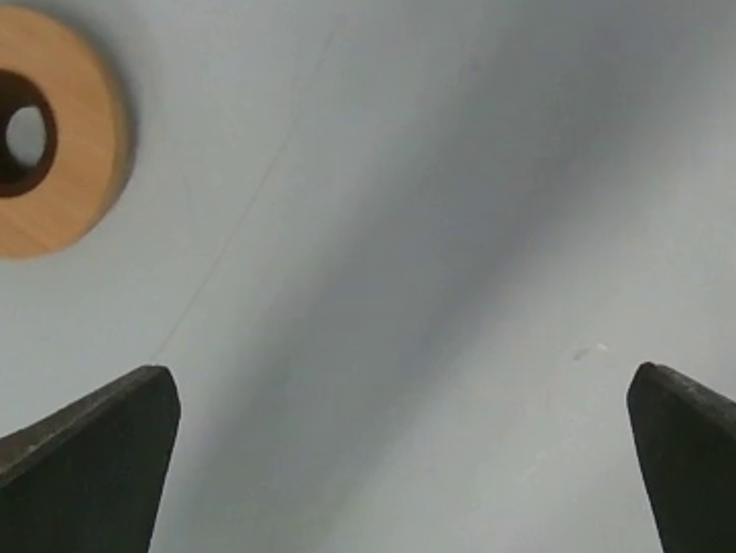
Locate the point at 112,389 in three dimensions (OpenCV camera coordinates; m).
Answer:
(-0.042, 0.018, 0.132)

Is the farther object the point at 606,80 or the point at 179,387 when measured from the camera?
the point at 179,387

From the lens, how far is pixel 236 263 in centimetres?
39.8

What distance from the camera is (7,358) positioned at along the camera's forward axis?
0.433 metres

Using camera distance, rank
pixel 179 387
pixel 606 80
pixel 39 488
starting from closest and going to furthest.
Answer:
pixel 39 488
pixel 606 80
pixel 179 387

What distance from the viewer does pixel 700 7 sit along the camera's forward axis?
1.104 feet

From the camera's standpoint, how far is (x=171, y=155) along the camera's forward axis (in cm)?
39.8

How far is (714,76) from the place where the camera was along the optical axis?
0.339 meters

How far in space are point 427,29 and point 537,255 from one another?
115 millimetres

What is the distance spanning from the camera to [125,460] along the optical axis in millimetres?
126

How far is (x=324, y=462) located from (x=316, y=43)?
204 millimetres

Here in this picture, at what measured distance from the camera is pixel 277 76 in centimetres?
38.1

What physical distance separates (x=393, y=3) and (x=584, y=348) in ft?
0.596

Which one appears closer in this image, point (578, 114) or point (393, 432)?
point (578, 114)

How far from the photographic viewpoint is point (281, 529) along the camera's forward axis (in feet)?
1.348

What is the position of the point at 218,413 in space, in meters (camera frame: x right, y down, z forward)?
(-0.076, 0.070, 0.410)

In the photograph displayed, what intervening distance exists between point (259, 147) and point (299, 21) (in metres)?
0.062

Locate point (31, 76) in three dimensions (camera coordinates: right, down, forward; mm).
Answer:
(-157, -94, 380)

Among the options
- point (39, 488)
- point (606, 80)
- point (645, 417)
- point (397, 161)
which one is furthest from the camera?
point (397, 161)

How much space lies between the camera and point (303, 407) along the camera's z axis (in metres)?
0.399

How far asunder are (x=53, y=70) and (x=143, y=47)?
0.142ft

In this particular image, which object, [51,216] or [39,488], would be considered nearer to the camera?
[39,488]

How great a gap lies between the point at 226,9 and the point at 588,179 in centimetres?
18.8
